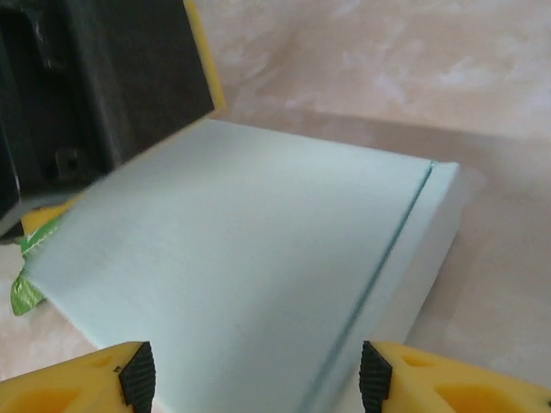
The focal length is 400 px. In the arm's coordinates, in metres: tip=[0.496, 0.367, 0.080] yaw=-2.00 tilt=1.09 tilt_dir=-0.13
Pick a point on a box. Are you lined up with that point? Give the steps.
Box: at (236, 269)
Spot straight below the gripper: (295, 375)
Gap right in the image ≈ -0.019 m
Gap up in the image ≈ 0.035 m
Image right, in the arm's axes = (cos(yaw), sin(yaw)) = (cos(-2.00), sin(-2.00)) = (-0.416, -0.909)
Image up, in the arm's axes = (-sin(yaw), cos(yaw)) = (0.909, -0.416)
Move = gap right × image right + gap up × image up = -0.019 × (-0.416, -0.909) + 0.035 × (0.909, -0.416) = (0.040, 0.003) m
Goal = tip + move = (0.496, 0.367) + (0.040, 0.003) = (0.536, 0.370) m
Distance to move = √(0.040² + 0.003²) = 0.040 m
Lined up (within 0.02 m)? 0.040 ≥ 0.02, so no
